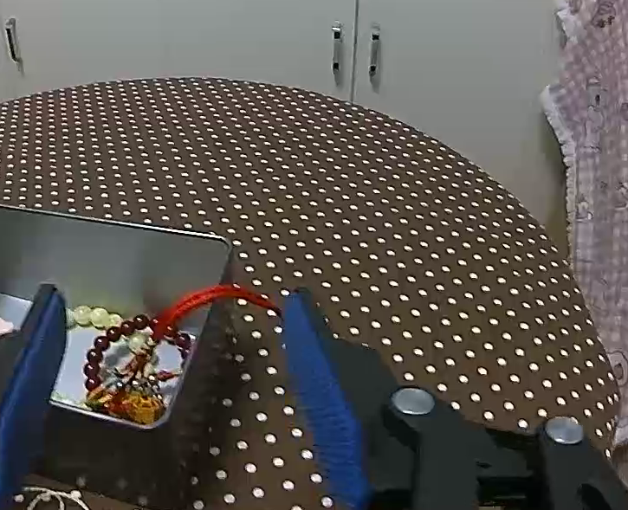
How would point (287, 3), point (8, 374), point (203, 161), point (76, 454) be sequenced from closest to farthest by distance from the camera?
point (8, 374)
point (76, 454)
point (203, 161)
point (287, 3)

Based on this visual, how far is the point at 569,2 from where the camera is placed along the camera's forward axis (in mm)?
823

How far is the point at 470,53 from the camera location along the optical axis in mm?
918

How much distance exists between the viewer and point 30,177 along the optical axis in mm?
346

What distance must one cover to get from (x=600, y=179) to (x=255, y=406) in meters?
0.870

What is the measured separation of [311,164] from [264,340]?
0.543 ft

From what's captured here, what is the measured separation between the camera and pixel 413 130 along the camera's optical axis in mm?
429

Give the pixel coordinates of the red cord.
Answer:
(191,304)

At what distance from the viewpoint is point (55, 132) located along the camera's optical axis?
0.395 meters

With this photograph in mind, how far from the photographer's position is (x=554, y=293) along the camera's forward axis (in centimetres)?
29.1

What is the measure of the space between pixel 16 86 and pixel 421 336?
109.3 cm

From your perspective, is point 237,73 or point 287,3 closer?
point 287,3

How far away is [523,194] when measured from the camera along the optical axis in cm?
109.7

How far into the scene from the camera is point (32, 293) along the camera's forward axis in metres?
0.251

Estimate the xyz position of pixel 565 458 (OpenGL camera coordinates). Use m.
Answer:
(0.040, -0.032, -0.072)

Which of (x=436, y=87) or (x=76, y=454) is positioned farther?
(x=436, y=87)

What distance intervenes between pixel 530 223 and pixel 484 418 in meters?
0.159

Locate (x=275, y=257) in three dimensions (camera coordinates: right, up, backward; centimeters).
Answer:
(-2.1, -0.1, -30.3)
